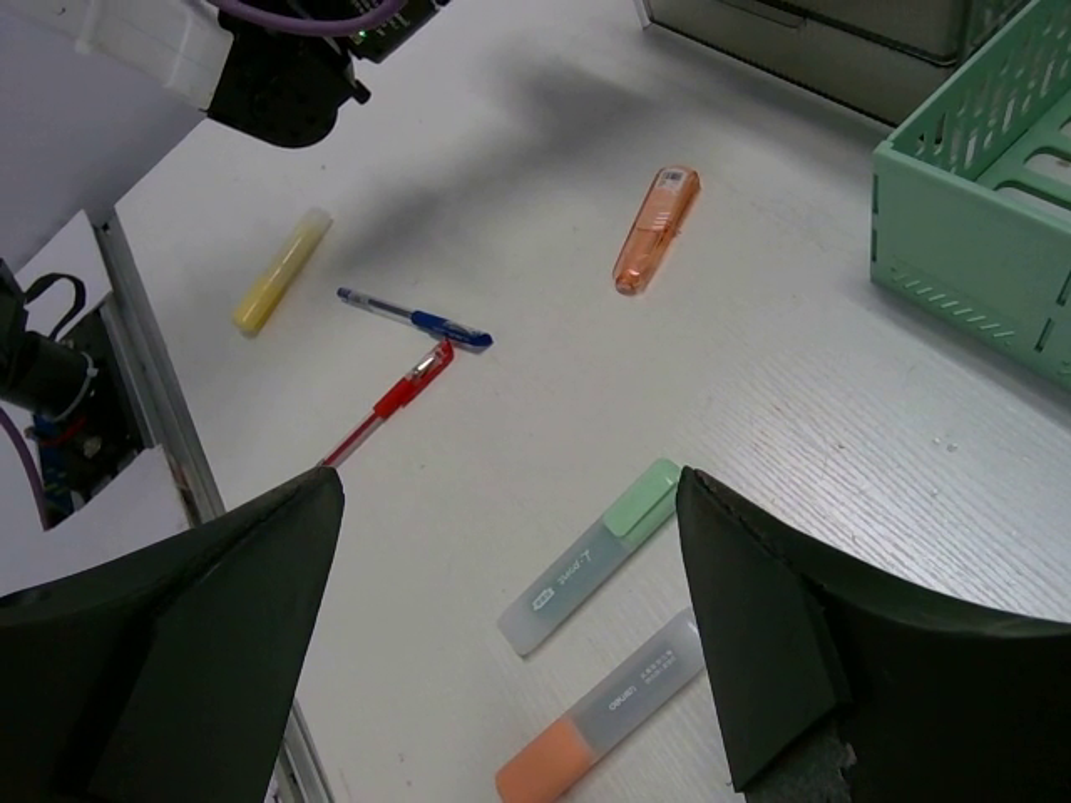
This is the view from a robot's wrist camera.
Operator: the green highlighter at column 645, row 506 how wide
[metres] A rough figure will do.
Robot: 0.02m.
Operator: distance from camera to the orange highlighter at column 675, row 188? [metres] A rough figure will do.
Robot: 0.39m.
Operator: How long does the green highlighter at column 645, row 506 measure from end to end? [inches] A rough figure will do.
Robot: 5in.
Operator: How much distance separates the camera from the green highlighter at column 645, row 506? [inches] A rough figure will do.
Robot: 12in.
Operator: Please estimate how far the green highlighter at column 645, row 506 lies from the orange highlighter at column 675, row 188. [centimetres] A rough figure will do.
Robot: 20cm.
